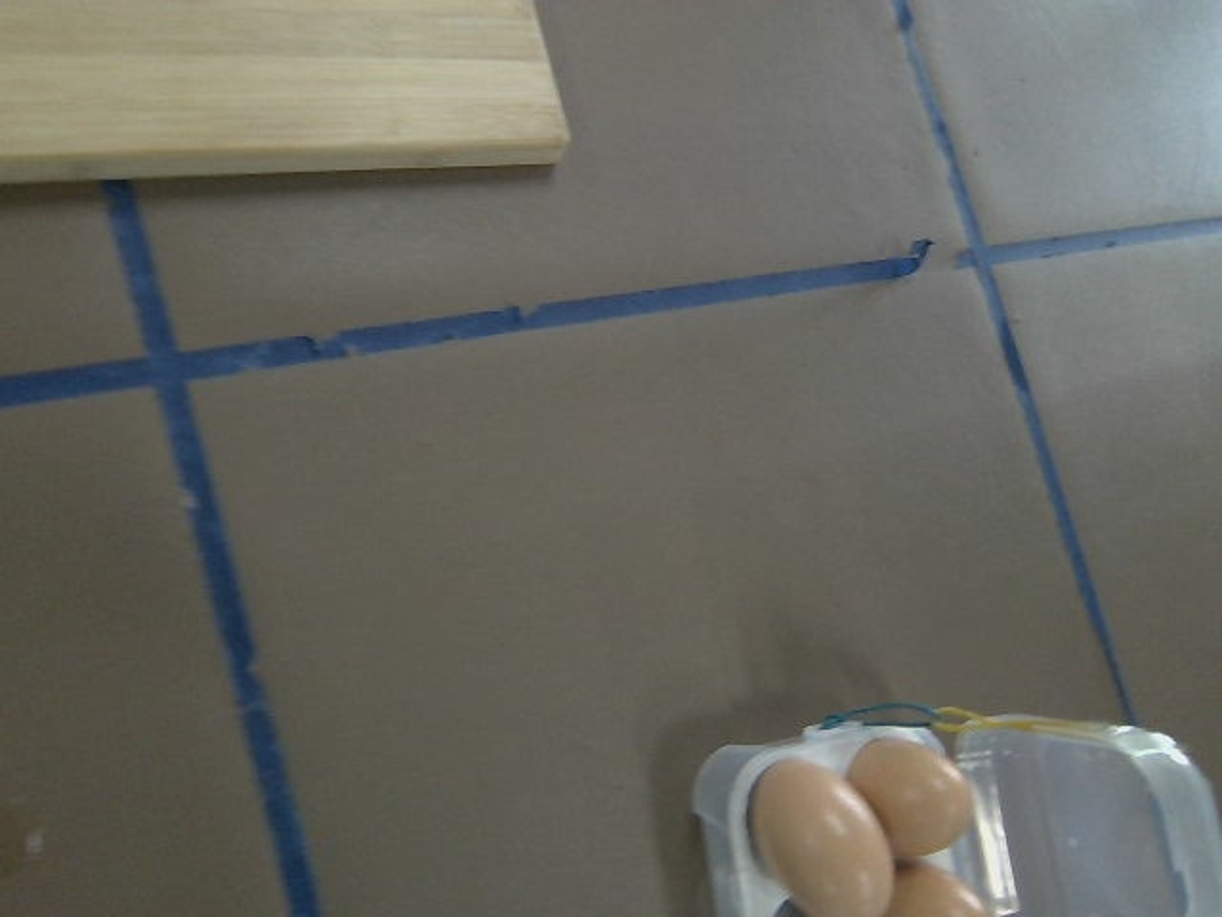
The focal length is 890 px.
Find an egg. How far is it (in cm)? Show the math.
Location: (795, 845)
Opposite edges: (779, 880), (868, 805)
Size in pixels = √((868 - 779)² + (880 - 805)²) = 116 px
Actual size ≈ 4.1 cm
Depth = focal length · actual size / size in pixels = 890 · 4.1 / 116 = 31.5 cm
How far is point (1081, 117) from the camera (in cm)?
51.2
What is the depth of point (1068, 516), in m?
0.454
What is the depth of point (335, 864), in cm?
30.5
